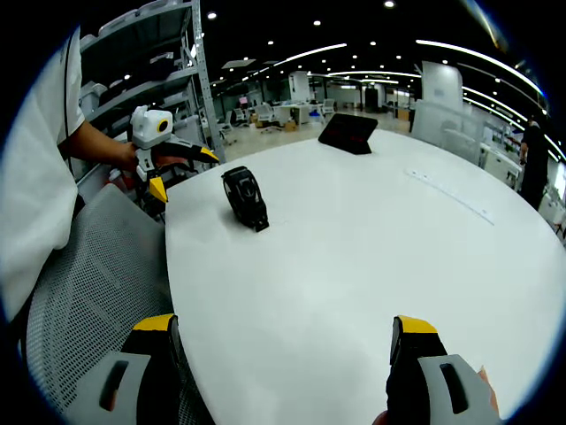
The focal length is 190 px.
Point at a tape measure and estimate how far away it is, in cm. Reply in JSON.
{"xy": [245, 197], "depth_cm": 28.5}
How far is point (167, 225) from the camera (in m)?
0.349
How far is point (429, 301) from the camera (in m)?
0.160
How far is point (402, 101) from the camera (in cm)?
386.2
